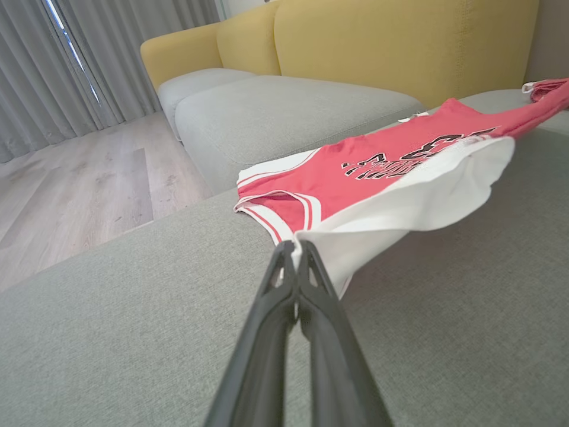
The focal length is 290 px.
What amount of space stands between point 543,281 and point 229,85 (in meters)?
1.421

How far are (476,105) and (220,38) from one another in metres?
2.305

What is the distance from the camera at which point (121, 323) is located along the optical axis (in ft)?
0.825

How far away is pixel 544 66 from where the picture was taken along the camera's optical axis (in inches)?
29.97

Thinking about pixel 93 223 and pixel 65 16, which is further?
pixel 65 16

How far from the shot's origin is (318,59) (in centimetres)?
122.2

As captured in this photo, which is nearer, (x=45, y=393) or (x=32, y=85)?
(x=45, y=393)

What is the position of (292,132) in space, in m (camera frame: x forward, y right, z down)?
(0.670, 0.019, -0.185)

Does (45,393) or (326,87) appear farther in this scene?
(326,87)

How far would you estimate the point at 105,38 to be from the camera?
288.1cm

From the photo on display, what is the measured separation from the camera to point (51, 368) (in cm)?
22.9

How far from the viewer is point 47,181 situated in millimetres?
1996

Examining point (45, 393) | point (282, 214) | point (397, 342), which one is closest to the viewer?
point (397, 342)

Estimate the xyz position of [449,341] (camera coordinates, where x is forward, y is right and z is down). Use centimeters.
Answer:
(18.1, 10.9, 8.5)

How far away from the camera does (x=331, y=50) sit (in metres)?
1.115

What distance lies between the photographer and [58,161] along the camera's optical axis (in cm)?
237.6

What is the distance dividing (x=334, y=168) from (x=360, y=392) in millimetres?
358

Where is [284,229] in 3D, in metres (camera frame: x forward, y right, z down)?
(0.302, 0.000, 0.017)

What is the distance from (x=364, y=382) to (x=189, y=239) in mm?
308

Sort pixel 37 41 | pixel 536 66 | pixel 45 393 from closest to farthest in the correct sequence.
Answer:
pixel 45 393
pixel 536 66
pixel 37 41

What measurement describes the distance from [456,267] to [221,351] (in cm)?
19.4

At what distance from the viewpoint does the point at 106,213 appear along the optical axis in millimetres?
1360

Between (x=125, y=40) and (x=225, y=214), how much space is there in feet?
11.357
